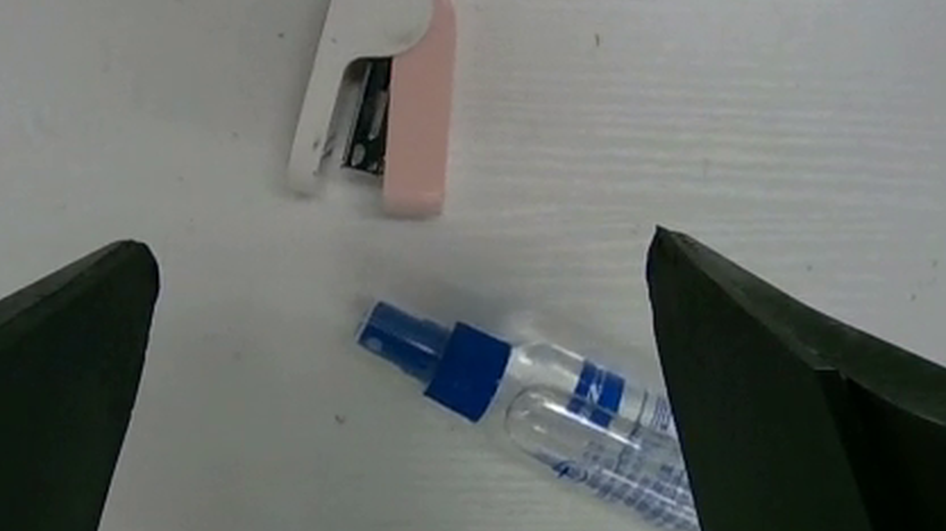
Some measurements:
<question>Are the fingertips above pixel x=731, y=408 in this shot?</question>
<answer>yes</answer>
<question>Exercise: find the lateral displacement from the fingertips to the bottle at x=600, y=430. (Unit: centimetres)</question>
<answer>right: 5.0</answer>
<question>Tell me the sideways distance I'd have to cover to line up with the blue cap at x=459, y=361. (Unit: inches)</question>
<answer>right: 0.5</answer>
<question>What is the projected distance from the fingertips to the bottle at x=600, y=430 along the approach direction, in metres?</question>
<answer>0.011</answer>
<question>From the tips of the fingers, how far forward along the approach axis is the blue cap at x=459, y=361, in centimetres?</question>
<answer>2.5</answer>
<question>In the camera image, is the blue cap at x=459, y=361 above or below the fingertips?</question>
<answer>below</answer>
